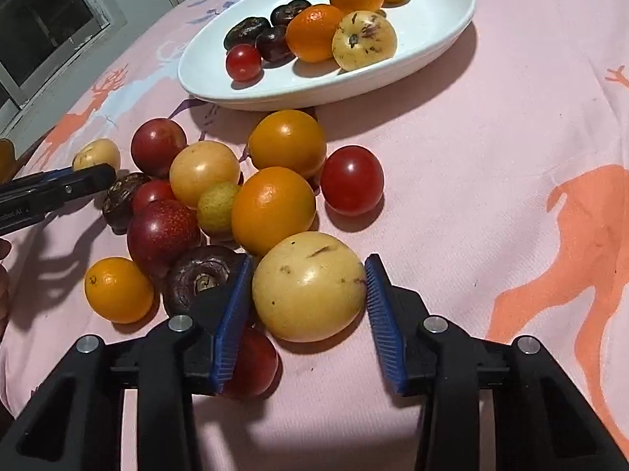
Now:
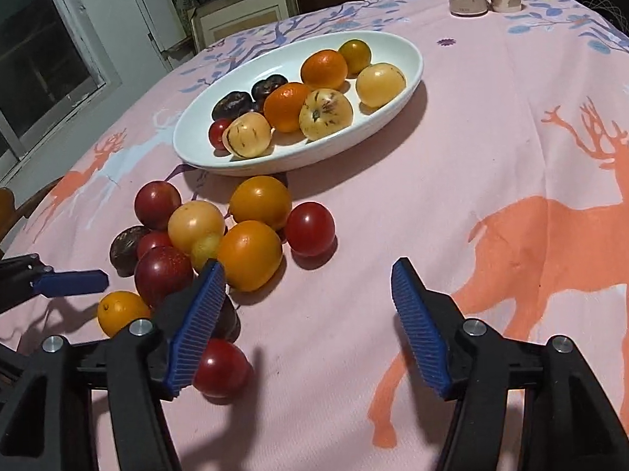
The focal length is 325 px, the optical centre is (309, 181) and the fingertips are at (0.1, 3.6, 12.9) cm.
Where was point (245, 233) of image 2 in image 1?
[270, 184]
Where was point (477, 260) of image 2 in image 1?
[561, 235]
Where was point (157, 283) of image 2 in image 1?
[154, 246]
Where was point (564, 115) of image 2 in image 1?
out of view
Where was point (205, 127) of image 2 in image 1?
[215, 56]
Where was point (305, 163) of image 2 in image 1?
[341, 97]
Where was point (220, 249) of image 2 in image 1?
[236, 204]
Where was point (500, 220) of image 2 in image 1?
[580, 188]
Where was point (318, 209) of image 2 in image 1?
[364, 155]
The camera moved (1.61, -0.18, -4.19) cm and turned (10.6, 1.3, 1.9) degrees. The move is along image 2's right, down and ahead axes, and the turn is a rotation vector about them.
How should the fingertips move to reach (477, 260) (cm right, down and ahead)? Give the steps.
Match in image 1: (561, 235)
Lens distortion: too large to triangulate
Depth by eye: about 14.2 cm
Right of the camera: about 8.3 cm
Down from the camera: about 3.9 cm
Offset = (right, down, depth) - fingertips = (8.3, 3.9, 14.2) - (0.1, 3.6, 12.9) = (8.2, 0.3, 1.3) cm
If I closed now, would that point be between the fingertips? no
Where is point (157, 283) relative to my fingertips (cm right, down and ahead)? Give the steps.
Match in image 1: (154, 246)
Lens distortion: too large to triangulate
Depth by eye: about 16.7 cm
Right of the camera: about -8.8 cm
Down from the camera: about 5.9 cm
Offset = (right, down, depth) - fingertips = (-8.8, 5.9, 16.7) - (0.1, 3.6, 12.9) = (-8.9, 2.3, 3.8) cm
If I closed now, would that point be between the fingertips? no
